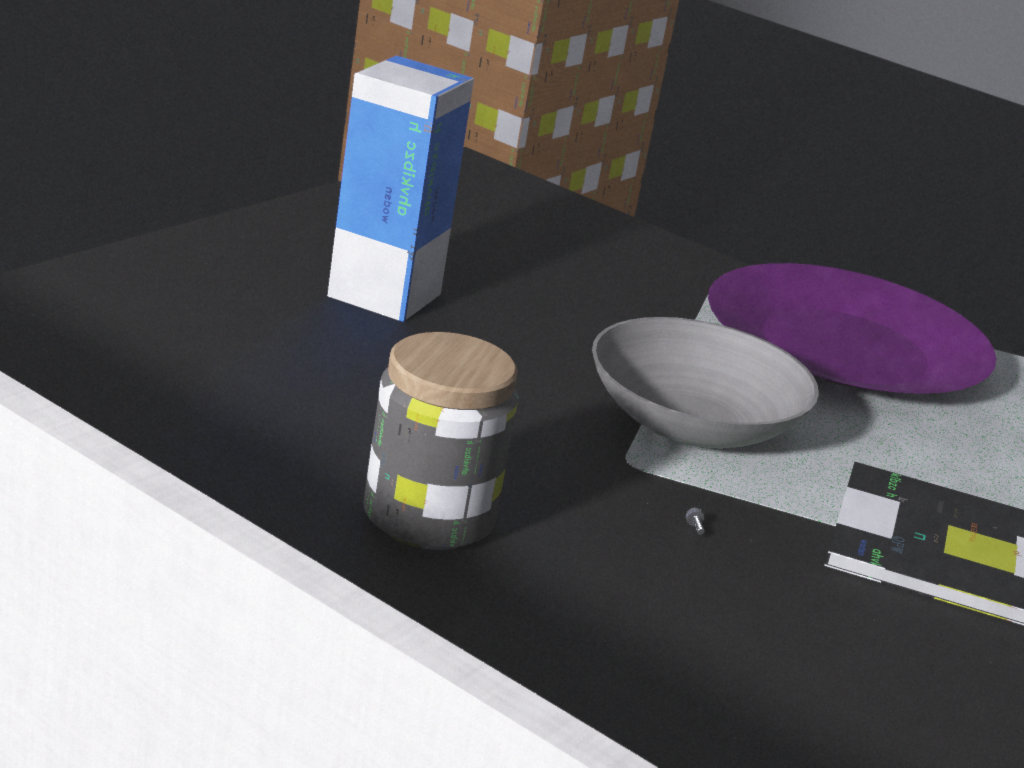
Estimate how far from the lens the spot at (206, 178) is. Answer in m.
Roughly 4.07 m.
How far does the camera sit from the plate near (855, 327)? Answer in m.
Roughly 1.51 m.
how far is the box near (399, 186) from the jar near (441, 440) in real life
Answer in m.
Roughly 0.35 m.
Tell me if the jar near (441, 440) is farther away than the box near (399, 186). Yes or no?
No.
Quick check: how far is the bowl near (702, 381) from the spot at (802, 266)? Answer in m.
Roughly 0.26 m.
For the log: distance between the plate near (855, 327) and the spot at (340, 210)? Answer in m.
Roughly 0.47 m.
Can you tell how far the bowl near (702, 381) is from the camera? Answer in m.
Roughly 1.35 m.
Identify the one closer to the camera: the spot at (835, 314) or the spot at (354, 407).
The spot at (354, 407).
